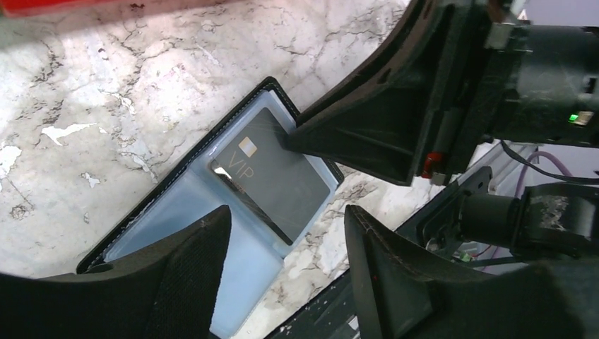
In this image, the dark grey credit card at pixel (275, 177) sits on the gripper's left.
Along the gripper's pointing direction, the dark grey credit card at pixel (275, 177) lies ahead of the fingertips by 2 in.
